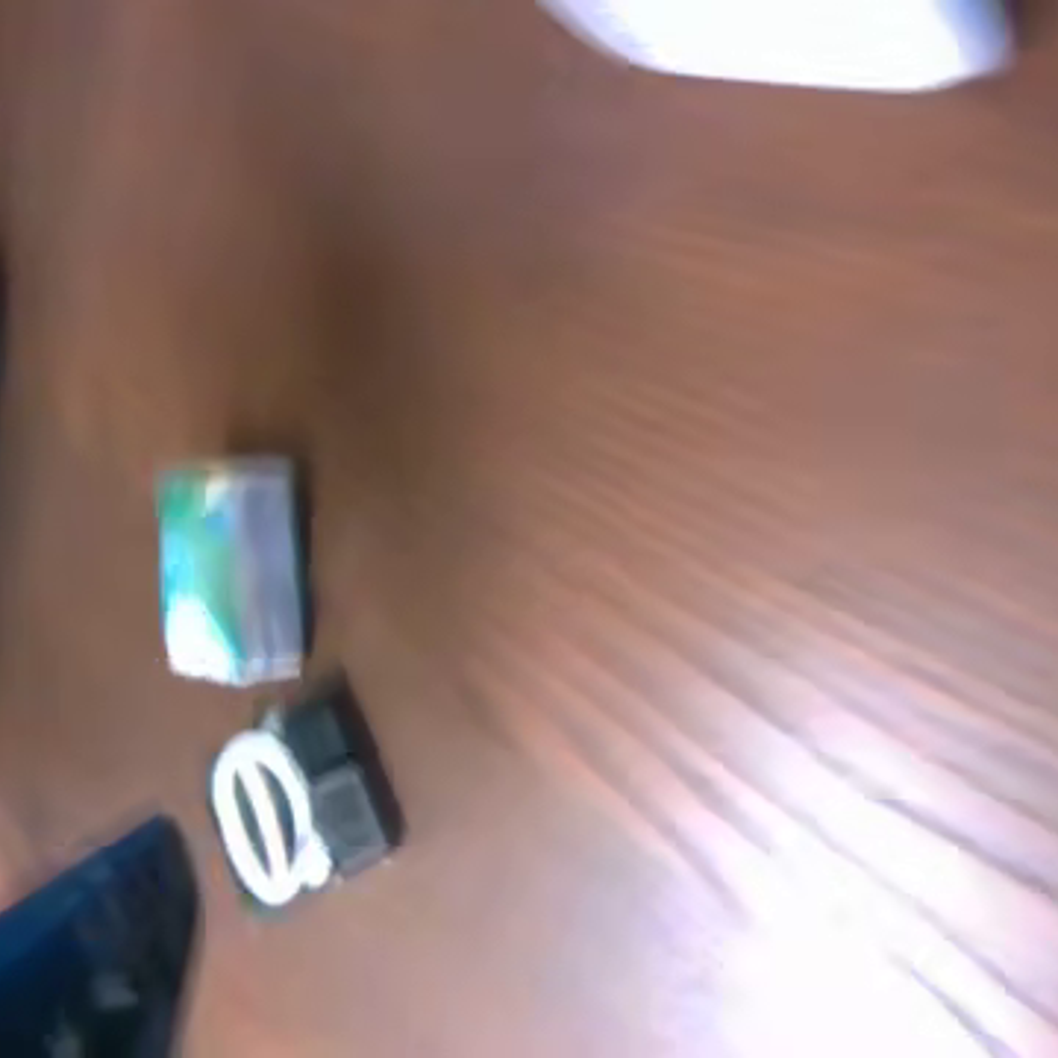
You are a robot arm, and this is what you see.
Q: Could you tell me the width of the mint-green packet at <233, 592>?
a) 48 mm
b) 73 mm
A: a) 48 mm
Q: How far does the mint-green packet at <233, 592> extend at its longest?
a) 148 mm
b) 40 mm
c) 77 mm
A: c) 77 mm
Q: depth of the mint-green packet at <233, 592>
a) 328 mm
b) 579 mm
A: a) 328 mm
